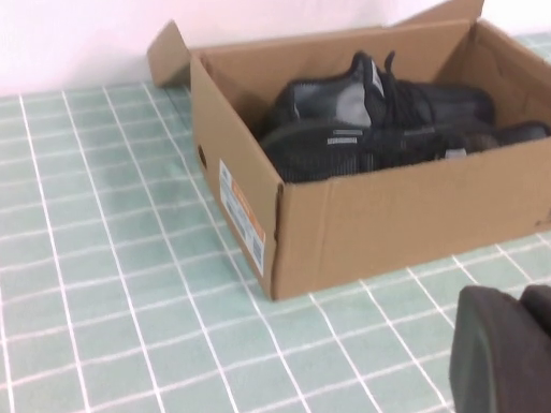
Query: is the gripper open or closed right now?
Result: can't tell from this view
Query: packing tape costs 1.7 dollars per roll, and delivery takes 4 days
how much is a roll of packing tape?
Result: a roll of packing tape costs 1.7 dollars.
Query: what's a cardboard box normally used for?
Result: storing or shipping things
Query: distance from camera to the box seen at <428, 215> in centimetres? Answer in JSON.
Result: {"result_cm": 53.4}
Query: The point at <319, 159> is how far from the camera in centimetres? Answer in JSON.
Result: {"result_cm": 53.7}
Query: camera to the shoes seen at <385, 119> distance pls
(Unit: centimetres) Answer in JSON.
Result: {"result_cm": 59.8}
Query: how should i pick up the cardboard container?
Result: support it from underneath, keep it upright
